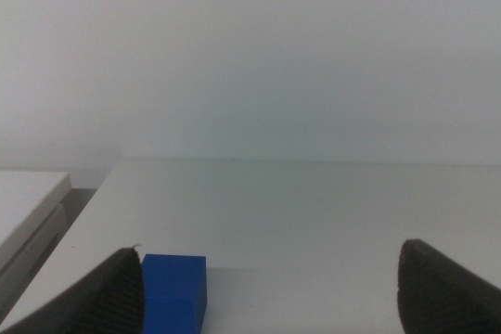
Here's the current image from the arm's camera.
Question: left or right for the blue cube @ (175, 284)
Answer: Pretty sure it's left.

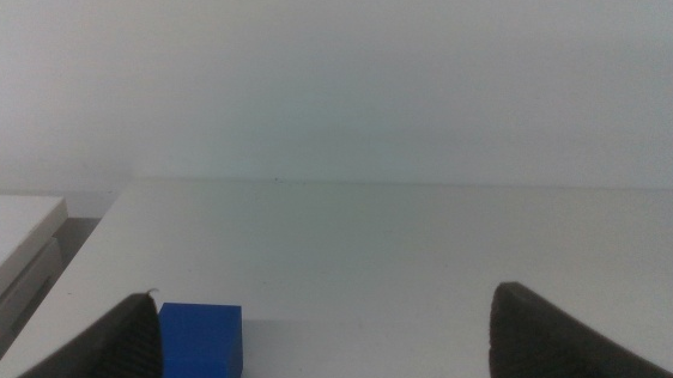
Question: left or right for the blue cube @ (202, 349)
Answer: Pretty sure it's left.

